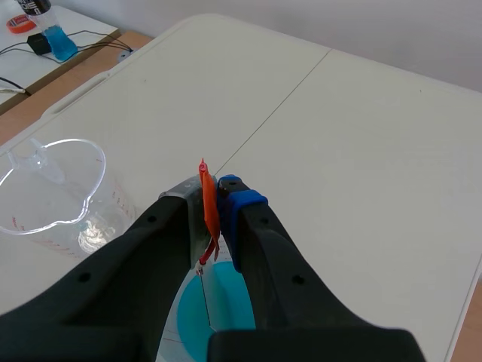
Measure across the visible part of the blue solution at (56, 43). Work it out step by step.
Physical size ≈ 5.4 cm
Edges: (51, 47), (67, 37)
Size in pixels = √((67 − 51)² + (47 − 37)²) = 19 px
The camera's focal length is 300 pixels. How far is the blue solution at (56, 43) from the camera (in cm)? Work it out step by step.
Distance from the camera = focal length × physical size / size in pixels = 300 × 5.4 / 19 = 85.3 cm
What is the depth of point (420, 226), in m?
0.28
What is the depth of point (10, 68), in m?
0.86
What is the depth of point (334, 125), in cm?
36.0
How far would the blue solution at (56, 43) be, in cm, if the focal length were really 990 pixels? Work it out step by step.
Distance from the camera = focal length × physical size / size in pixels = 990 × 5.4 / 19 = 281.4 cm
